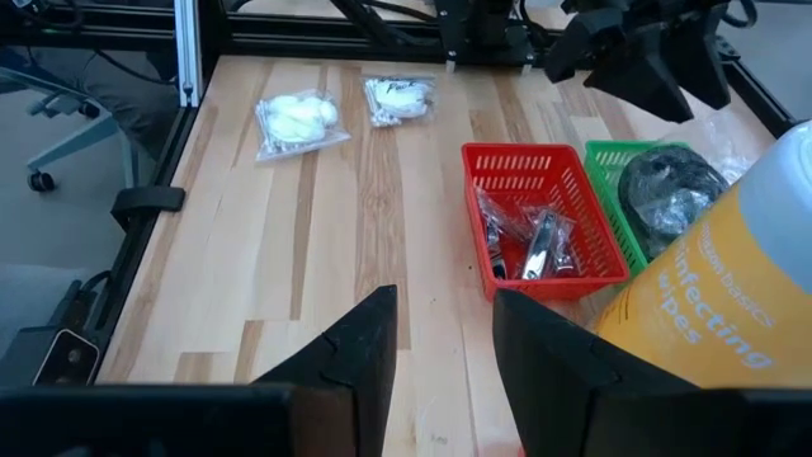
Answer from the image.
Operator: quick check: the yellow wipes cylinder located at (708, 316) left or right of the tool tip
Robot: right
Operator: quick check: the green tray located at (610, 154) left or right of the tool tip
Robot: right
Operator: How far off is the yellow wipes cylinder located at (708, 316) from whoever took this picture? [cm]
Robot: 20.7
